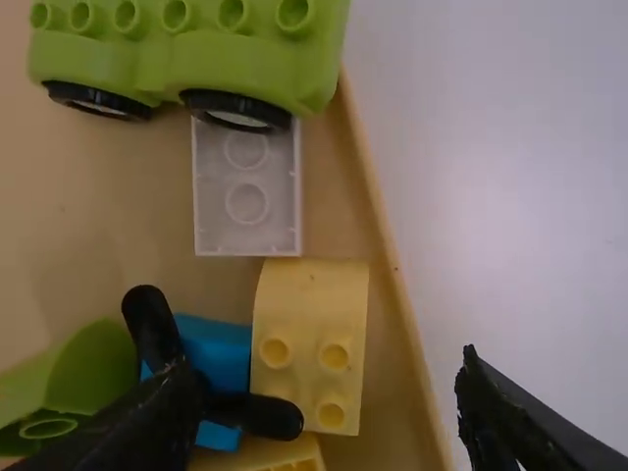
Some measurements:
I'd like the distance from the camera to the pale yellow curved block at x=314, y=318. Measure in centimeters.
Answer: 10.6 centimeters
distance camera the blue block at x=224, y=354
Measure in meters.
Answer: 0.101 meters
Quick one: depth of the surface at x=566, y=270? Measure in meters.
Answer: 0.120 meters
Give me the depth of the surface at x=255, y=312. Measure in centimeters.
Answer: 10.7 centimeters
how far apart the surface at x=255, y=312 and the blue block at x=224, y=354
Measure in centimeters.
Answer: 1.4 centimeters
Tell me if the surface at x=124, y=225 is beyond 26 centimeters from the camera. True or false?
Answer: false
